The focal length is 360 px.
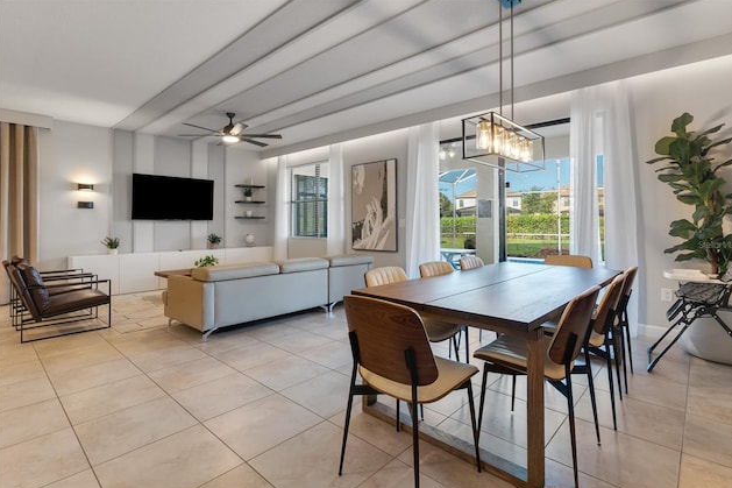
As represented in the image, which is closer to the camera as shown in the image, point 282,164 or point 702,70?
point 702,70

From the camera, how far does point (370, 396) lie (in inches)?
93.8

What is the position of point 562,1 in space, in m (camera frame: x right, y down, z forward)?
(1.45, -1.78, 2.68)

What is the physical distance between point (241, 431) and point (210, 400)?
513 millimetres

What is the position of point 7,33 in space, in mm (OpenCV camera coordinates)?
(-3196, -1878, 3273)

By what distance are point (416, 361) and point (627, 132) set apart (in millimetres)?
3745

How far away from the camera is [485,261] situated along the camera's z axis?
5413mm

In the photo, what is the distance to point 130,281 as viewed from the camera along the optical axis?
6277 millimetres

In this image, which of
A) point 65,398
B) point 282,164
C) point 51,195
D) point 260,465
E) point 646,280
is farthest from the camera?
point 282,164

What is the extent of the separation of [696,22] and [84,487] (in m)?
5.13

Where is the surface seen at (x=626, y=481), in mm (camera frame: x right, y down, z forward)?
(1204, 1096, 1677)

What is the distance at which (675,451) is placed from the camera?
1.90 meters

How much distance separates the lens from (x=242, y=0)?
2767 mm

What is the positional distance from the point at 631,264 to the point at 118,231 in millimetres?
7694

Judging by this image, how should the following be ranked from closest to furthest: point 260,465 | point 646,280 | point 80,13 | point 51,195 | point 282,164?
point 260,465
point 80,13
point 646,280
point 51,195
point 282,164

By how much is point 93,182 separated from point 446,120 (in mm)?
5936

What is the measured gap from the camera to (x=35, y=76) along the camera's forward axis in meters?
4.21

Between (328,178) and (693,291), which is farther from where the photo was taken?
(328,178)

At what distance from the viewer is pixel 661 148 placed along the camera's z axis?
3363 millimetres

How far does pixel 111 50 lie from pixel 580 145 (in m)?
4.94

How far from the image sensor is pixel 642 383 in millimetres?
2699

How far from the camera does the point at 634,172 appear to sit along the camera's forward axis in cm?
378

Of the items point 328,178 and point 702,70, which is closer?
point 702,70
